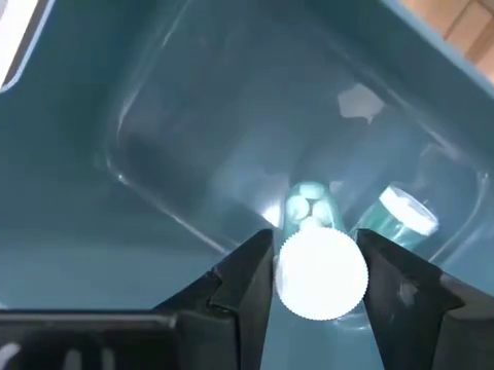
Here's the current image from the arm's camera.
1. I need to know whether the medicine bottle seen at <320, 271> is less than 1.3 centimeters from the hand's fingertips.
No
